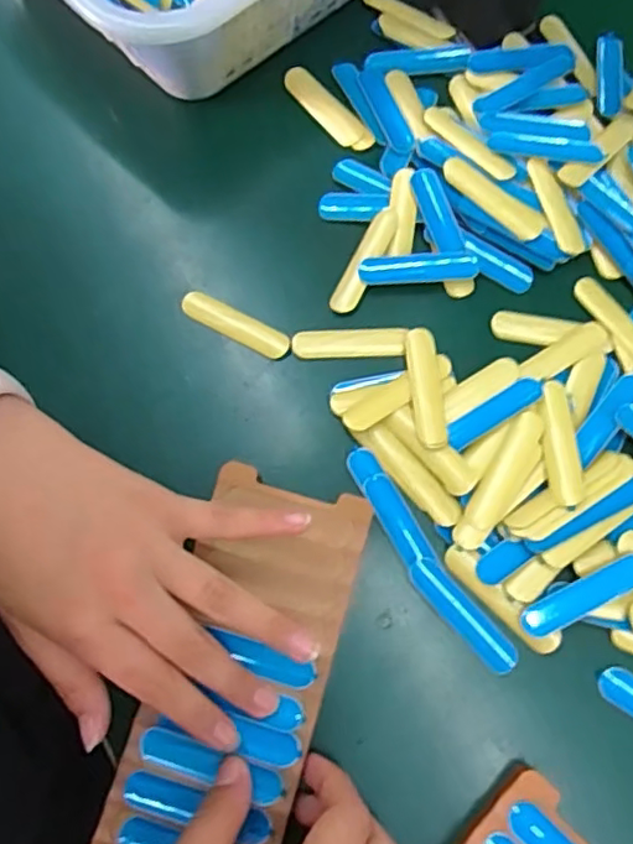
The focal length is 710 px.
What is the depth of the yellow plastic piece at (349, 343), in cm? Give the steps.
Opposite edges: (291, 346), (404, 342)
True size ≈ 5.9 cm
Size in pixels = √((404 - 291)² + (346 - 342)²) = 113 px
Distance from the camera = focal length × true size / size in pixels = 710 × 5.9 / 113 = 37.1 cm
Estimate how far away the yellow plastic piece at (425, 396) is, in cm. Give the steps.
Opposite edges: (418, 327), (436, 449)
True size ≈ 6.2 cm
Size in pixels = √((436 - 418)² + (449 - 327)²) = 123 px
Distance from the camera = focal length × true size / size in pixels = 710 × 6.2 / 123 = 35.8 cm
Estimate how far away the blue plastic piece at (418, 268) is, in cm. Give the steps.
Opposite edges: (357, 272), (480, 265)
True size ≈ 6.5 cm
Size in pixels = √((480 - 357)² + (272 - 265)²) = 123 px
Distance from the camera = focal length × true size / size in pixels = 710 × 6.5 / 123 = 37.5 cm
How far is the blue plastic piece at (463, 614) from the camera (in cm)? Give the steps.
Opposite edges: (413, 561), (513, 669)
True size ≈ 6.8 cm
Size in pixels = √((513 - 413)² + (669 - 561)²) = 147 px
Distance from the camera = focal length × true size / size in pixels = 710 × 6.8 / 147 = 32.8 cm
